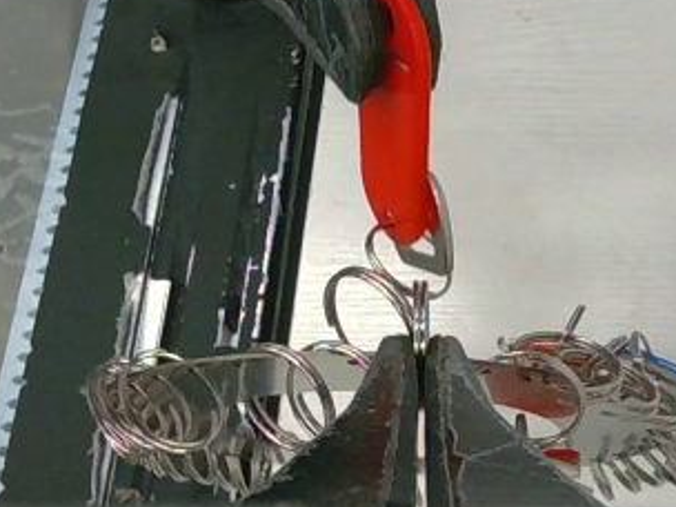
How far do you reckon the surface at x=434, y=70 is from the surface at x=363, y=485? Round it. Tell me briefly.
Close to 8 centimeters.
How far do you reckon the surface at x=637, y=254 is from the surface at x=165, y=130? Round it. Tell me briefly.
Close to 24 centimeters.
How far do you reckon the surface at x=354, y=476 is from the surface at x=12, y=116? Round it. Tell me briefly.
Close to 44 centimeters.
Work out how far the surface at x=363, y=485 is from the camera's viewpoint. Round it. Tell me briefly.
The camera is 8 centimeters from the surface at x=363, y=485.
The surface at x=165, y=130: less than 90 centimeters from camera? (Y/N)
Y
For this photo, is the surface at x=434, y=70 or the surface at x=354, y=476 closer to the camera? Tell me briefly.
Looks like the surface at x=354, y=476.
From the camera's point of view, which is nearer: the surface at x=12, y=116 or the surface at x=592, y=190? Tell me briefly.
The surface at x=592, y=190, by the look of it.
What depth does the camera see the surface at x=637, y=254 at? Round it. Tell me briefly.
Estimated at 36 centimeters.
